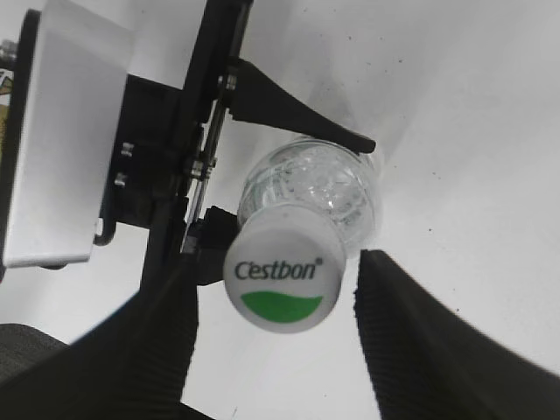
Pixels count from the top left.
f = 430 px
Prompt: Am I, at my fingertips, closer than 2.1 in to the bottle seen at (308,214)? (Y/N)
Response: Y.

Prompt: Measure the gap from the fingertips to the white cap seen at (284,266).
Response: About 18 mm.

